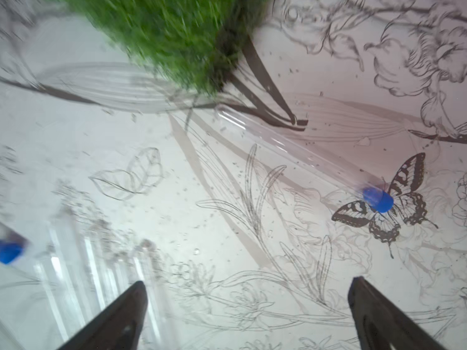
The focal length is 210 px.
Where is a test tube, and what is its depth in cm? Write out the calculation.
Location: (363, 183)
Opposite edges: (218, 104), (393, 203)
Apparent size = √((393 - 218)² + (203 - 104)²) = 201 px
Real size ≈ 16.2 cm
Depth = focal length × real size / apparent size = 210 × 16.2 / 201 = 16.9 cm
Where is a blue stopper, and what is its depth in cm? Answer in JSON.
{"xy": [377, 198], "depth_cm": 17.1}
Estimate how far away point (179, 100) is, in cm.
17.8
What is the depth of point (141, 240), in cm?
19.3
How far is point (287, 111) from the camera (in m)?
0.177
